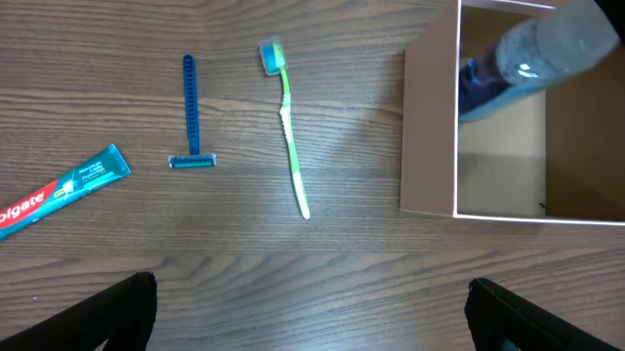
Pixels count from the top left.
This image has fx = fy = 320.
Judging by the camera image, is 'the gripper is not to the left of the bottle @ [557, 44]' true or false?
False.
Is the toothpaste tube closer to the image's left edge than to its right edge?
Yes.
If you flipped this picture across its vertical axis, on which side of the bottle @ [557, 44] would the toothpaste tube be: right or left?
Right.
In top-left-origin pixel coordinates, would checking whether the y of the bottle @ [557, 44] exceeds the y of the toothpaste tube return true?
No.
